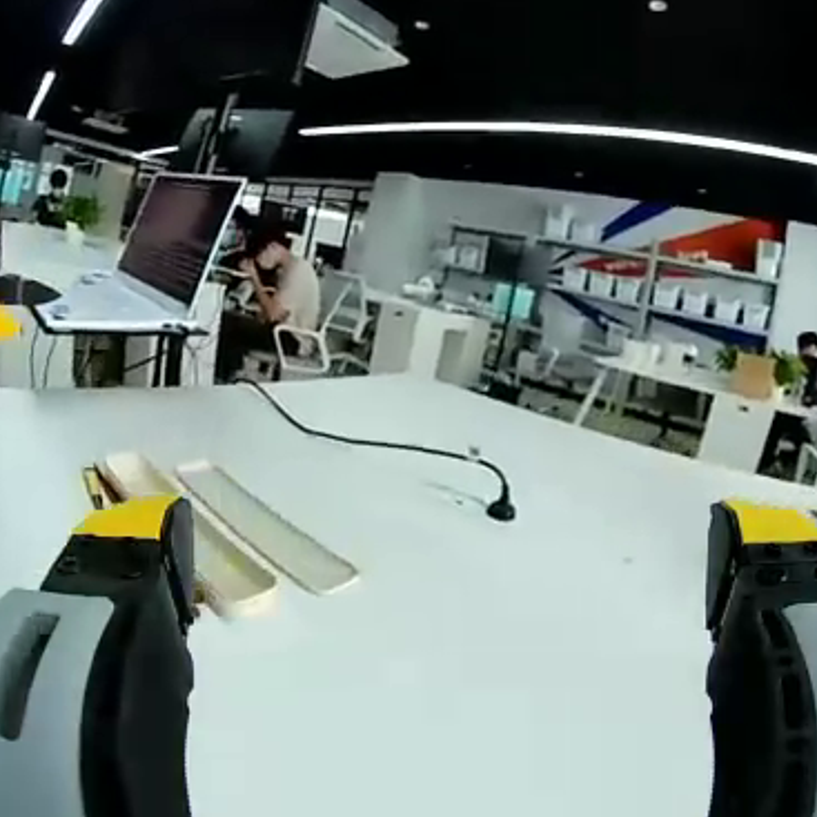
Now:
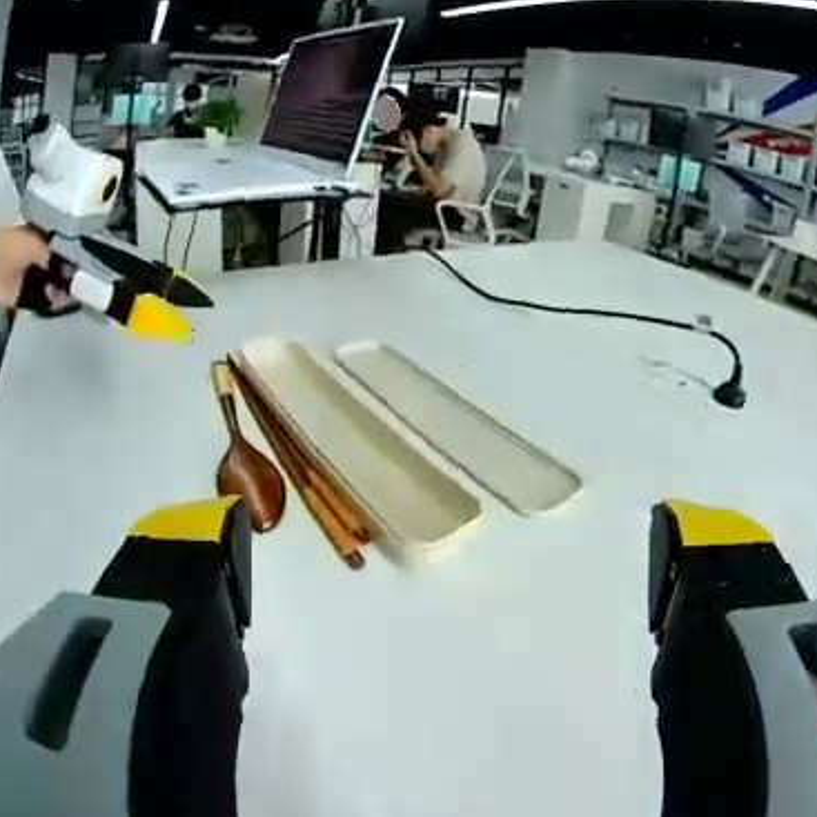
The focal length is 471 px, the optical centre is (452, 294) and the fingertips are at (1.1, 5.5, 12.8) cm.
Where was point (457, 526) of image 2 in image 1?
[259, 592]
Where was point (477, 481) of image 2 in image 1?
[277, 567]
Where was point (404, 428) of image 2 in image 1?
[227, 529]
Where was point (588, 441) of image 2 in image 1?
[367, 542]
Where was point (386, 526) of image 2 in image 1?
[213, 590]
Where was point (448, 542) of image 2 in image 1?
[254, 602]
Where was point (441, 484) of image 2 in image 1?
[251, 566]
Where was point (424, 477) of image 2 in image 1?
[239, 561]
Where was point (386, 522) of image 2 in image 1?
[213, 587]
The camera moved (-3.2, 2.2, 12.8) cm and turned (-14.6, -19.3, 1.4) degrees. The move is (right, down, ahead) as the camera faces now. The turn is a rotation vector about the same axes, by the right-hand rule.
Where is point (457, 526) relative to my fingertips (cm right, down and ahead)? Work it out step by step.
In image 1: (259, 592)
Lens distortion: too large to triangulate
Estimated depth ≈ 23.5 cm
Right of the camera ≈ 0.3 cm
Down from the camera ≈ 12.7 cm
Offset = (right, down, depth) - fingertips = (0.3, 12.7, 23.5) - (1.1, 5.5, 12.8) = (-0.8, 7.2, 10.7) cm
Would closing now pinch that exact spot? no
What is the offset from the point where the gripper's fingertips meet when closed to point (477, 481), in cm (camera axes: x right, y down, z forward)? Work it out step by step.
In image 1: (277, 567)
Lens distortion: too large to triangulate
Estimated depth ≈ 28.3 cm
Right of the camera ≈ 1.6 cm
Down from the camera ≈ 11.9 cm
Offset = (right, down, depth) - fingertips = (1.6, 11.9, 28.3) - (1.1, 5.5, 12.8) = (0.5, 6.4, 15.5) cm
Would closing now pinch that exact spot? no
